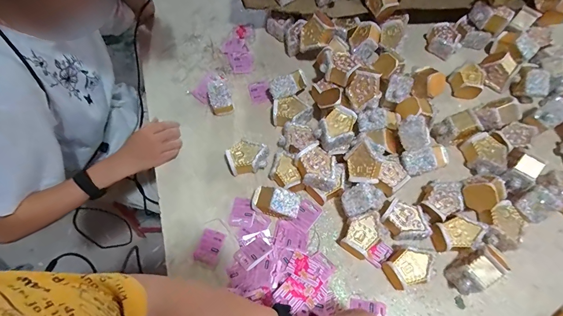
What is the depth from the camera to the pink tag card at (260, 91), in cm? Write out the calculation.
Edge pixels: (258, 81), (258, 103)
True span across the line of sight ≈ 5.2 cm
Span in the image = 103 - 81 = 22 px
Focal length ≈ 310 px
Depth = focal length * true span / span in the image = 310 * 5.2 / 22 = 73.3 cm
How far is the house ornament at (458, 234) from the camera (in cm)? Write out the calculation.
Edge pixels: (430, 236), (486, 229)
True span across the line of sight ≈ 10.1 cm
Span in the image = sqrt((486 - 430)^2 + (236 - 229)^2) = 56 px
Depth = focal length * true span / span in the image = 310 * 10.1 / 56 = 55.9 cm
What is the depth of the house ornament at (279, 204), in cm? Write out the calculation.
Edge pixels: (252, 196), (299, 207)
True span across the line of sight ≈ 9.0 cm
Span in the image = sqrt((299 - 252)^2 + (207 - 196)^2) = 48 px
Depth = focal length * true span / span in the image = 310 * 9.0 / 48 = 58.1 cm
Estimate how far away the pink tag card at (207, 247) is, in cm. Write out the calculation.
Edge pixels: (217, 231), (203, 263)
True span across the line of sight ≈ 6.6 cm
Span in the image = sqrt((217 - 203)^2 + (263 - 231)^2) = 35 px
Depth = focal length * true span / span in the image = 310 * 6.6 / 35 = 58.5 cm
